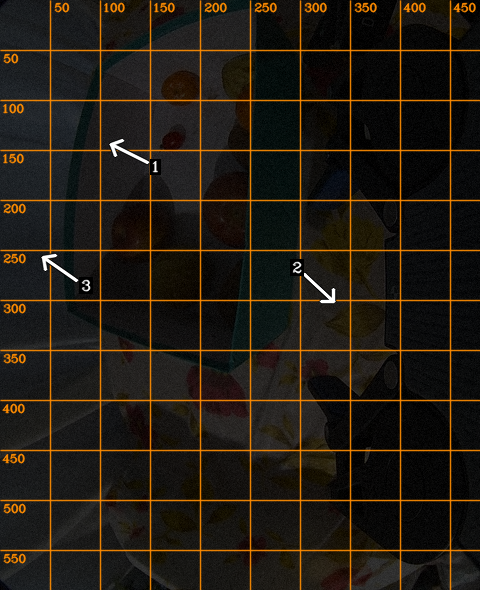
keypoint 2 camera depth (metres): 0.238
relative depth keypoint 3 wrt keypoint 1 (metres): 0.060
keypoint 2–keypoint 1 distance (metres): 0.295
